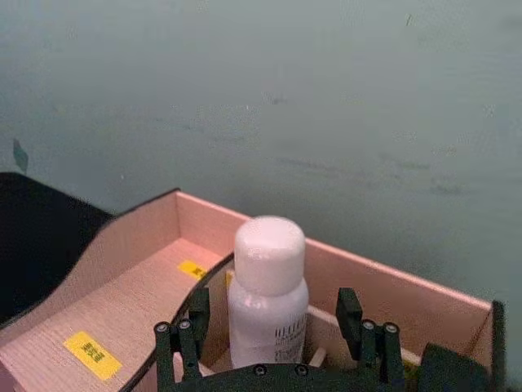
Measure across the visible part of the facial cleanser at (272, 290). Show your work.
Actual size ≈ 4.3 cm
Opposite edges: (227, 293), (307, 289)
Size in pixels = √((307 - 227)² + (293 - 289)²) = 80 px
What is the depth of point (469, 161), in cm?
24.6
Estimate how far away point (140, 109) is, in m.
0.419
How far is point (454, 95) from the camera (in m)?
0.234
